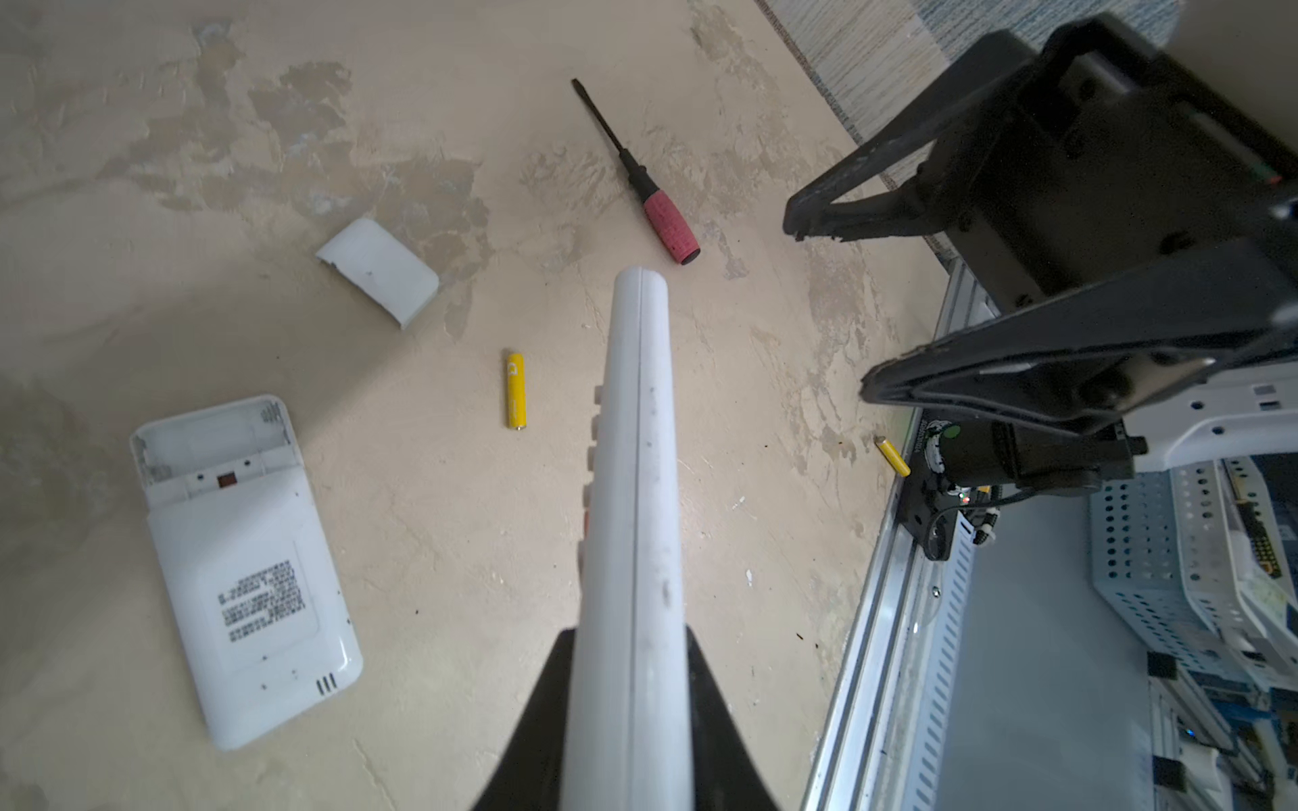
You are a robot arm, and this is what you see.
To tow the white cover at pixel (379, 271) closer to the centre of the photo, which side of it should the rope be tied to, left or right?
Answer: Right.
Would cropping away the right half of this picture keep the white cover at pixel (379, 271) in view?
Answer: Yes.
